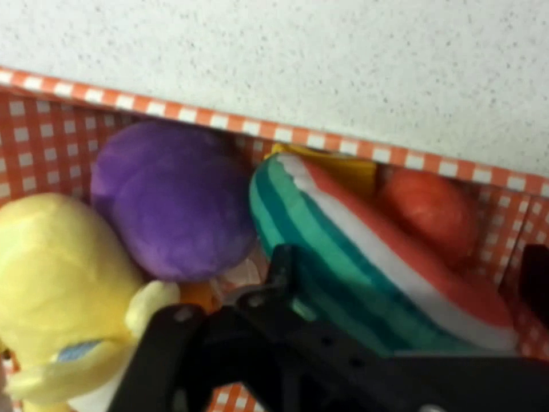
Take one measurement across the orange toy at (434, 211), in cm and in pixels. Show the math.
Actual size ≈ 4.9 cm
Edges: (391, 176), (474, 244)
Size in the image = √((474 − 391)² + (244 − 176)²) = 107 px
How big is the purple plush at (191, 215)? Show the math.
Actual size ≈ 7.8 cm
Edges: (124, 129), (232, 267)
Size in the image = √((232 − 124)² + (267 − 129)²) = 175 px
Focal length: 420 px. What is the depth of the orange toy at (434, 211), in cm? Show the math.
Distance = focal length × actual size ÷ size in the image = 420 × 4.9 ÷ 107 = 19.2 cm
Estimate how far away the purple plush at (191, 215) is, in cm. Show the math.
Distance = focal length × actual size ÷ size in the image = 420 × 7.8 ÷ 175 = 18.7 cm
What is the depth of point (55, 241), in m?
0.148
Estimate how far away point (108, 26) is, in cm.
22.8
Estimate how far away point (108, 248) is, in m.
0.163
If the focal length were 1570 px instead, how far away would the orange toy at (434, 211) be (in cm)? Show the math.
Distance = focal length × actual size ÷ size in the image = 1570 × 4.9 ÷ 107 = 71.9 cm
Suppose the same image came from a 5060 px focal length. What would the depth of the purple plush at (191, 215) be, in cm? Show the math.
Distance = focal length × actual size ÷ size in the image = 5060 × 7.8 ÷ 175 = 225.5 cm
